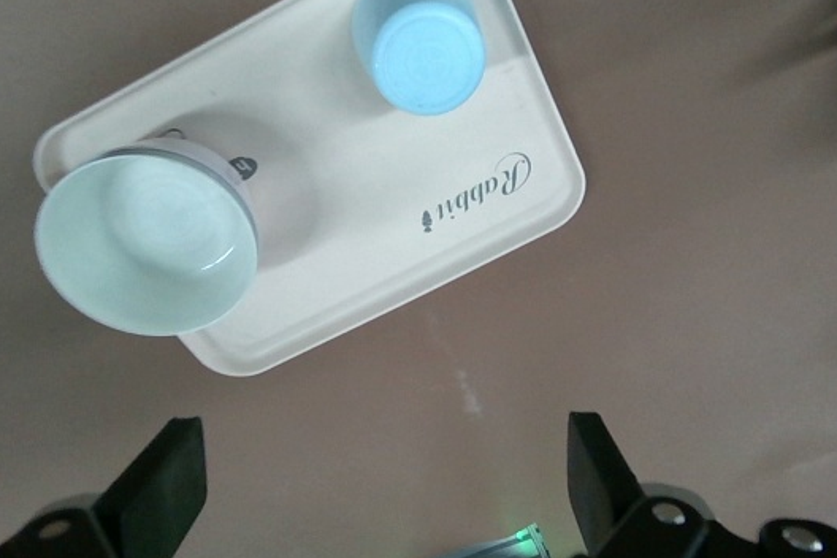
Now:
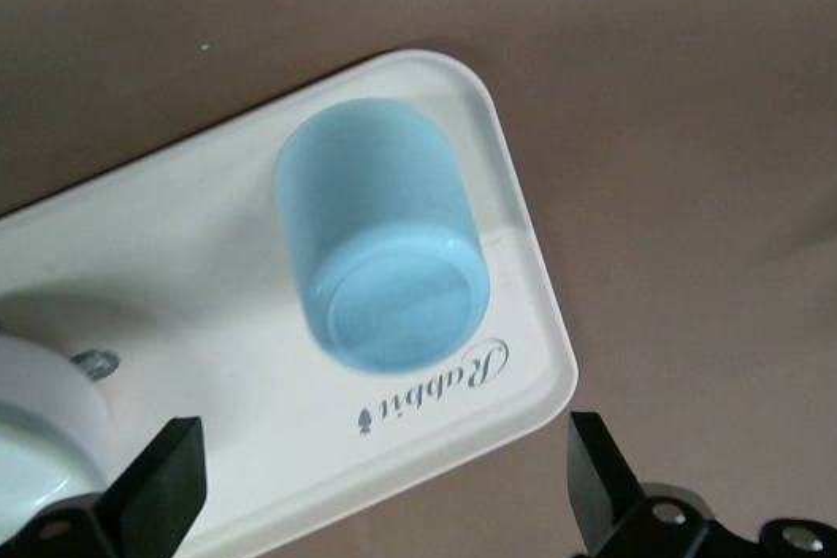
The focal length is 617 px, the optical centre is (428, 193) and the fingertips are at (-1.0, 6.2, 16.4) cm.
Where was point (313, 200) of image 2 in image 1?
[373, 9]
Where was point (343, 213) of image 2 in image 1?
[390, 6]
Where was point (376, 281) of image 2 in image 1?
[411, 40]
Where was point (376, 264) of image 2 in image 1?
[410, 28]
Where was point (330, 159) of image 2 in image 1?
out of view
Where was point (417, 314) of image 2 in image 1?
[438, 63]
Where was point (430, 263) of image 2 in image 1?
[442, 25]
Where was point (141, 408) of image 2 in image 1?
[272, 204]
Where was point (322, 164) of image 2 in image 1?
out of view
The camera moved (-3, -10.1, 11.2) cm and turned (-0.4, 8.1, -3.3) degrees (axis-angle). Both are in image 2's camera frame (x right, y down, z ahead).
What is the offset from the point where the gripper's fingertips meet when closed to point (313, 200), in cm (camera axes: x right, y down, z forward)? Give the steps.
Same point in image 1: (373, 9)
Lens distortion: small
With the camera's turn undone = (373, 9) rotated by (0.4, -8.1, 3.3) degrees = (294, -5)
Disparity in y = -5 - 200 = -205 px
Pixels from centre = -5 - 193 = -198 px
Depth = (focal length * move down - pixels from centre * move ahead) / disparity = (617 * (-10.1) - (-198) * 11.2) / (-205) = (-6231.7 - (-2217.6)) / (-205) = -4014.1 / (-205) = 19.6 cm
Right of the camera = (x - centre x) * depth / focal length = (313 - 428) * 19.6 / 617 = -3.7 cm
Down from the camera = (y - centre y) * depth / focal length = (200 - 193) * 19.6 / 617 = 0.2 cm
From the fingertips = (right, down, depth) - fingertips = (-3.7, 0.2, 19.6) - (-1.0, 6.2, 16.4) = (-2.7, -6.0, 3.2) cm
Would the fingertips close on that exact spot? no
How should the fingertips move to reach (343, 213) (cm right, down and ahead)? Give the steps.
Same point in image 1: (390, 6)
Lens distortion: small
With the camera's turn undone = (390, 6) rotated by (0.4, -8.1, 3.3) degrees = (312, -7)
Disparity in y = -7 - 213 = -220 px
Pixels from centre = -7 - 193 = -200 px
Depth = (focal length * move down - pixels from centre * move ahead) / disparity = (617 * (-10.1) - (-200) * 11.2) / (-220) = (-6231.7 - (-2240)) / (-220) = -3991.7 / (-220) = 18.1 cm
Right of the camera = (x - centre x) * depth / focal length = (343 - 428) * 18.1 / 617 = -2.5 cm
Down from the camera = (y - centre y) * depth / focal length = (213 - 193) * 18.1 / 617 = 0.6 cm
From the fingertips = (right, down, depth) - fingertips = (-2.5, 0.6, 18.1) - (-1.0, 6.2, 16.4) = (-1.5, -5.6, 1.7) cm
Would the fingertips close on that exact spot? no
